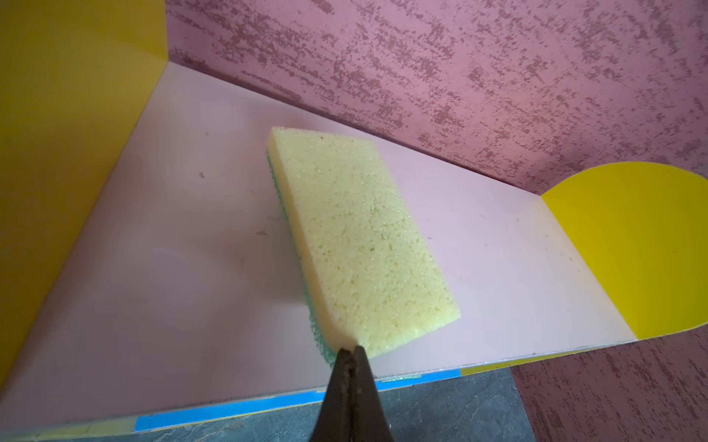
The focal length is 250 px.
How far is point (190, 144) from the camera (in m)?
0.15
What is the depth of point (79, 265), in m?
0.10
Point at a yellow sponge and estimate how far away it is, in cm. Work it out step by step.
Pixel: (356, 237)
Endpoints: (299, 129), (398, 347)
Size in the image = sqrt((398 - 299)**2 + (347 - 129)**2) = 239 px
Real size ~ 11.7 cm
Depth = focal length * real size / size in the image = 250 * 11.7 / 239 = 12.2 cm
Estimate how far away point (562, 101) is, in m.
0.31
